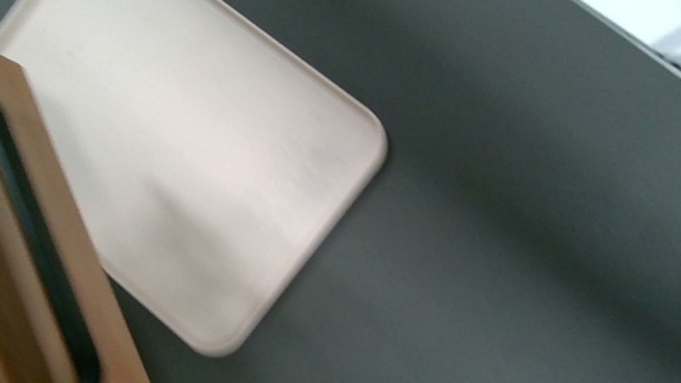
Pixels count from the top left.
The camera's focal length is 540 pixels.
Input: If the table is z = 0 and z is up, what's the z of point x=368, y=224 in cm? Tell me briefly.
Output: Its height is 0.0 centimetres.
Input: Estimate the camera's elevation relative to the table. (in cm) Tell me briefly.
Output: The camera is at 49.2 centimetres.
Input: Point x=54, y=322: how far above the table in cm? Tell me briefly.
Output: Its height is 27.1 centimetres.
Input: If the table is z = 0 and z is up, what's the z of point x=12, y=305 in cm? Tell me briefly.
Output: Its height is 28.0 centimetres.
